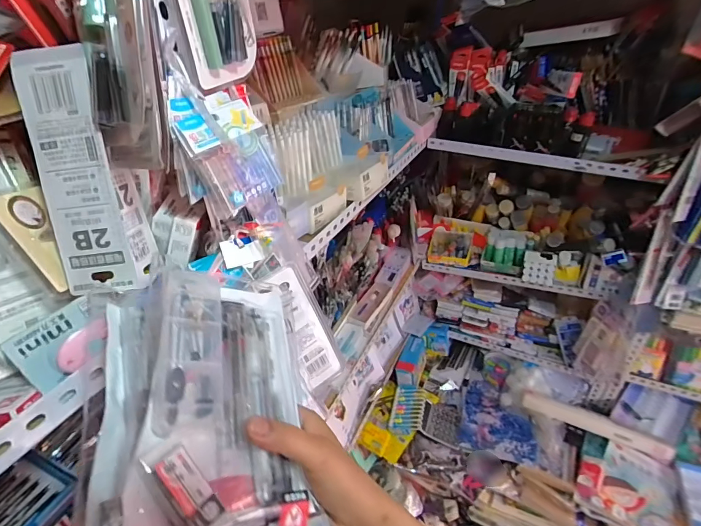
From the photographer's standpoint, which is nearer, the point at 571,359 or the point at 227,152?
the point at 227,152

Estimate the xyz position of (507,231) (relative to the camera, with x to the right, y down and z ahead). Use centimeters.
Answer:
(48.0, -9.7, 117.2)

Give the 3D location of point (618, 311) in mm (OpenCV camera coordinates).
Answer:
(726, 130, 1041)

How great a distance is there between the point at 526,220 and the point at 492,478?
77.9 cm

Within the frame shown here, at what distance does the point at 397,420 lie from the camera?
121.0cm

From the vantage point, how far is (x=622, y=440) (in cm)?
112.4

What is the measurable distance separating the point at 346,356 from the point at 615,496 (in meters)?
0.81

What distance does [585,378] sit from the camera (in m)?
1.22

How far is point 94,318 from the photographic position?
13.07 inches

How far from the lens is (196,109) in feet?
1.10

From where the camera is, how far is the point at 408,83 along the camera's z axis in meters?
1.00

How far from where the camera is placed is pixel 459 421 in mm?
1245

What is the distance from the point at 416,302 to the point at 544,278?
1.593ft

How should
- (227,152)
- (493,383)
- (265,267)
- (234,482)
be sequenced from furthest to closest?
(493,383) > (265,267) > (227,152) > (234,482)

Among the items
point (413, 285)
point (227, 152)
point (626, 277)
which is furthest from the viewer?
point (413, 285)

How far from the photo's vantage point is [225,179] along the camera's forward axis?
0.34m

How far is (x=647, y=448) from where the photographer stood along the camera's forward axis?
110.7 cm

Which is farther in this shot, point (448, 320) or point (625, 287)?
point (448, 320)

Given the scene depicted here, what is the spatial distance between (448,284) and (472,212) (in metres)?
0.29

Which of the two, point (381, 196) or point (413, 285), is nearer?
point (381, 196)

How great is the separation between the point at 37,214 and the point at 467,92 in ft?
3.19

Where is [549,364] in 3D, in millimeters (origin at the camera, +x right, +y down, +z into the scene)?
(676, 343, 1306)

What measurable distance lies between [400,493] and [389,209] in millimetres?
914
